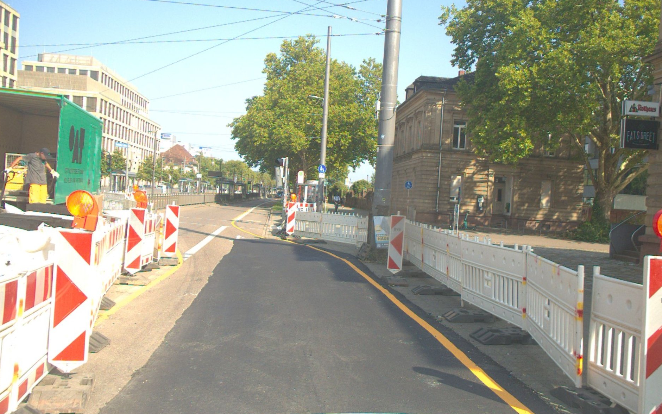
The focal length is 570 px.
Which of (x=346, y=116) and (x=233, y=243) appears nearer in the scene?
(x=233, y=243)

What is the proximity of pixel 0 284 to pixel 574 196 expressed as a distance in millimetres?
45404

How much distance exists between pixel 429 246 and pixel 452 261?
1.76 meters

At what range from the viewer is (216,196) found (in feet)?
209

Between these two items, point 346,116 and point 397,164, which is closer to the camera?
point 397,164

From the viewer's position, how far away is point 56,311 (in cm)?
459

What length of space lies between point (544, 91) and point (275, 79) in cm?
3660

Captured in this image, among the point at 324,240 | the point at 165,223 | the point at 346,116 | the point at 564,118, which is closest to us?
the point at 165,223

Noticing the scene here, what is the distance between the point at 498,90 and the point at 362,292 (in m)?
31.4

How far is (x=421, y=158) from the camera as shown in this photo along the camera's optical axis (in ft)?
144

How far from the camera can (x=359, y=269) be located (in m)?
12.1

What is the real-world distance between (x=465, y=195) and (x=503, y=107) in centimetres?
982

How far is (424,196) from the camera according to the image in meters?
43.6

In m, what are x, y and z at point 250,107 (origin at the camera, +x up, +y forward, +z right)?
(9.99, 59.75, -8.41)

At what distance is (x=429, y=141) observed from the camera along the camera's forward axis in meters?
43.6

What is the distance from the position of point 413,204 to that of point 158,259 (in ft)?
110

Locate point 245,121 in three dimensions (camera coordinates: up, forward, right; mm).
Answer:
(8607, 59983, -9001)

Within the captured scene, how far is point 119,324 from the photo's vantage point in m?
4.65

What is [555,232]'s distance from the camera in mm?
39449

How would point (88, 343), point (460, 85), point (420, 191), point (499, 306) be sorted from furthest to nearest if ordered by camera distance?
point (420, 191), point (460, 85), point (499, 306), point (88, 343)

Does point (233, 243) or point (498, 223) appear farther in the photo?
point (498, 223)

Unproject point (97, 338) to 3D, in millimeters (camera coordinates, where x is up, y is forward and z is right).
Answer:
(-991, 4538, -1852)

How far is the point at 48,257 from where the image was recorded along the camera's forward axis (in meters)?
4.64
